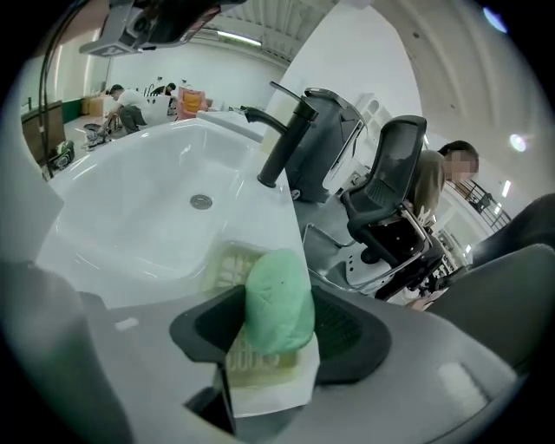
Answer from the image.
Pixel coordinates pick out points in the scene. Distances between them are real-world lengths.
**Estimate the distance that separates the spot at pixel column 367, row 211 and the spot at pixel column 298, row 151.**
~80.5 cm

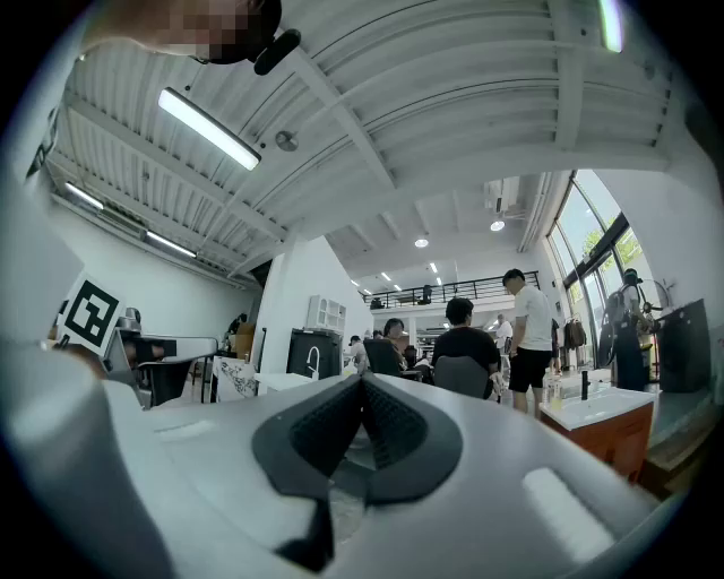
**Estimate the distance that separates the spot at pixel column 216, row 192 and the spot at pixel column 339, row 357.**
~271.0 cm

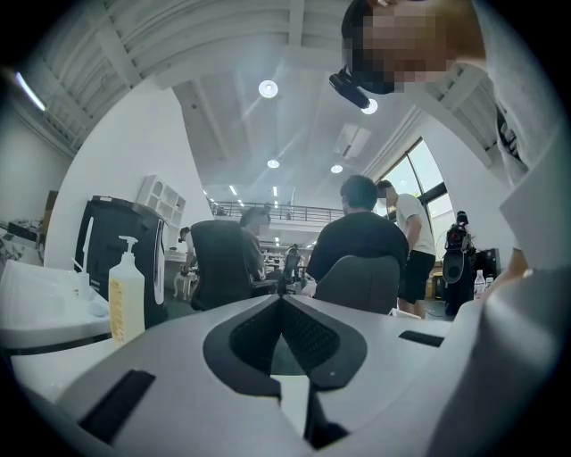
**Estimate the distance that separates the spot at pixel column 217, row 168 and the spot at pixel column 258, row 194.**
~251.3 cm

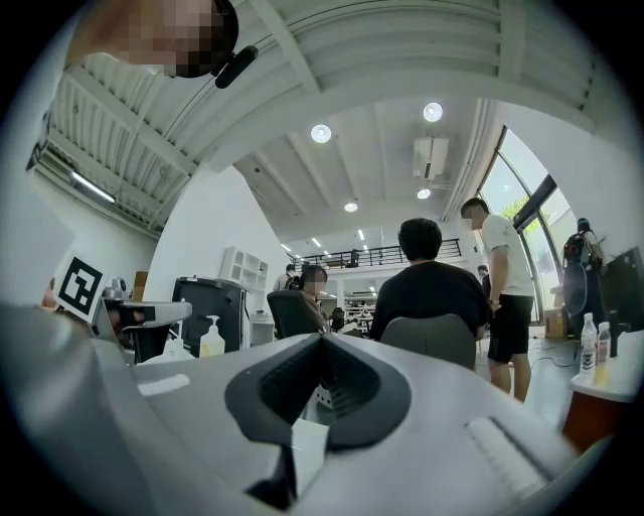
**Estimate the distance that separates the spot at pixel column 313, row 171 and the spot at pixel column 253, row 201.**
~280.2 cm

